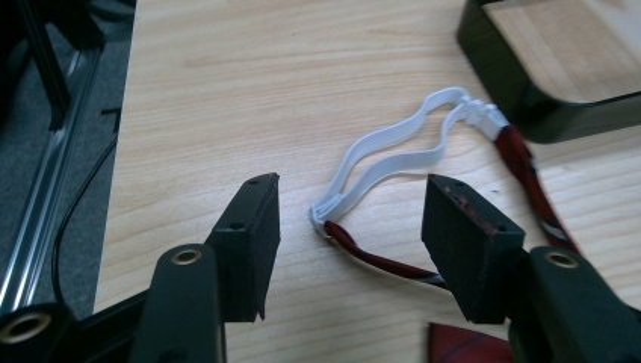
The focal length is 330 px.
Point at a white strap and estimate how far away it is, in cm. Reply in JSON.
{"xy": [479, 114], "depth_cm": 16.3}
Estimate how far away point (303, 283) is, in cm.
14.0
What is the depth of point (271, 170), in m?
0.17
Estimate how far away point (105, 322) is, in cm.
6.1
